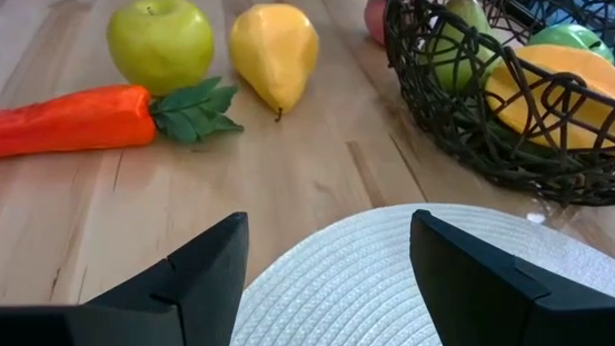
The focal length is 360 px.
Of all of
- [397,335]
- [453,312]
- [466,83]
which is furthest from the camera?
[466,83]

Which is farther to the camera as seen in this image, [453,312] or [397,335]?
[397,335]

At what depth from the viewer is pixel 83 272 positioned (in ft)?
0.59

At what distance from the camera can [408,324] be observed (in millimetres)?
189

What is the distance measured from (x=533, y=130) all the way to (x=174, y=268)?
0.24m

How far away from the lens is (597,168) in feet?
0.77

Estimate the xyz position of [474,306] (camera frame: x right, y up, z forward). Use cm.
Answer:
(3.4, -2.7, 7.3)

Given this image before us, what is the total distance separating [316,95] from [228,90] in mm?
127

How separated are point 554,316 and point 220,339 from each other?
6.4cm

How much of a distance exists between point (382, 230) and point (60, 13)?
14.69 inches

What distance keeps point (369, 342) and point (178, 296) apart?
0.14 metres

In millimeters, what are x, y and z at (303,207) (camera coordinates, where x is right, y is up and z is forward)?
(-3, -23, 240)

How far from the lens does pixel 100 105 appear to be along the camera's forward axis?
0.724ft

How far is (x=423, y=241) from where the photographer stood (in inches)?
3.71

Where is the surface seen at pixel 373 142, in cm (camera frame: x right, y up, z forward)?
(5.5, 2.5, 30.5)

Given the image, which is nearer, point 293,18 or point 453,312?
point 453,312

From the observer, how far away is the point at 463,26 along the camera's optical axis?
0.23 metres

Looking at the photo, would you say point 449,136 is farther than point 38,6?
No

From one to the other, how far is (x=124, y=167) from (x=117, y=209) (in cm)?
3.5

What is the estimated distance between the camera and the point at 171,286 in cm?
6.3

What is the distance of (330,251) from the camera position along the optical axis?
21.4 cm

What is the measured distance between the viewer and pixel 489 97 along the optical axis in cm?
24.4

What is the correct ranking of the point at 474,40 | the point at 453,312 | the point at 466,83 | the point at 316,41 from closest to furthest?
the point at 453,312 → the point at 474,40 → the point at 466,83 → the point at 316,41
